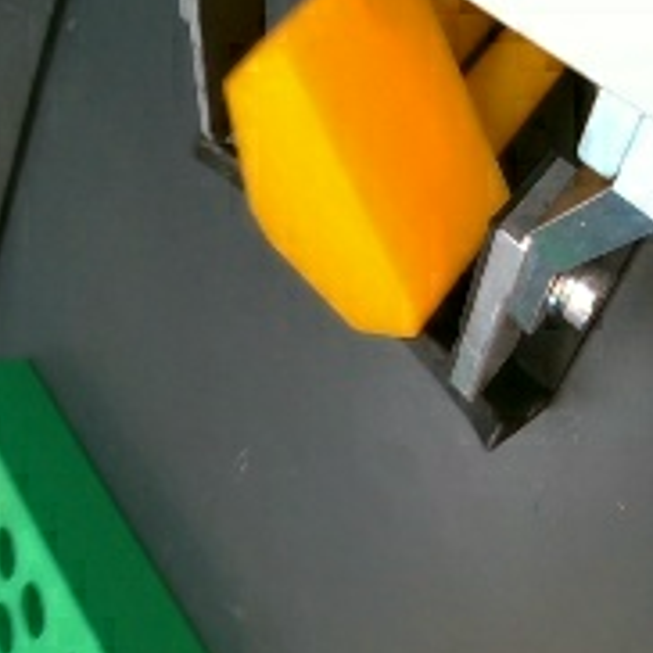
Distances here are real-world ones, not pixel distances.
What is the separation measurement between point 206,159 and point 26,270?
239mm

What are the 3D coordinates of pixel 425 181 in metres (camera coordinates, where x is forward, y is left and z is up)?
(0.138, -0.024, 0.026)

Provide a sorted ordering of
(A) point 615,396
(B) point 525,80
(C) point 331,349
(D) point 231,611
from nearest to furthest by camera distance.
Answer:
(B) point 525,80, (A) point 615,396, (C) point 331,349, (D) point 231,611

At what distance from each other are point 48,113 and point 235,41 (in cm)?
24.6

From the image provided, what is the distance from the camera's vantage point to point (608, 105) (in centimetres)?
9.6

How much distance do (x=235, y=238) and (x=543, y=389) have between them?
153 millimetres

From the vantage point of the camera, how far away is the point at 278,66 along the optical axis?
0.123 meters

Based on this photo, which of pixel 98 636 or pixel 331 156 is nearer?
pixel 331 156

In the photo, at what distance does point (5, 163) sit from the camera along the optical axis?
1.183 feet

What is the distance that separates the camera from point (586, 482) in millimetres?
197

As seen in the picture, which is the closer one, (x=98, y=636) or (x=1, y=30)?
(x=98, y=636)

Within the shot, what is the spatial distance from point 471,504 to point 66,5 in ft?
1.060

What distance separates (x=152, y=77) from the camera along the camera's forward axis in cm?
30.5

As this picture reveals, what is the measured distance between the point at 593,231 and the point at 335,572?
178 millimetres

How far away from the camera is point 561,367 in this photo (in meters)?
0.194

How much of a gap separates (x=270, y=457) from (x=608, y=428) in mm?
143

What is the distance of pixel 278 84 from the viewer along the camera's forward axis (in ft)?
0.410

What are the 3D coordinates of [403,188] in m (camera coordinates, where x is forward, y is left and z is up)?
(0.135, -0.018, 0.025)

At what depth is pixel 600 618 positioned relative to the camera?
19.4 centimetres

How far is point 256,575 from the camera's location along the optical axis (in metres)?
0.270

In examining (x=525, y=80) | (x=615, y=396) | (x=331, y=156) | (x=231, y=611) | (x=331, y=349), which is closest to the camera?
(x=331, y=156)

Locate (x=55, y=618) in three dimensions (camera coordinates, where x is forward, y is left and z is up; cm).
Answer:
(27.1, 13.5, -10.9)

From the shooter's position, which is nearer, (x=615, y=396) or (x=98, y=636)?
(x=615, y=396)
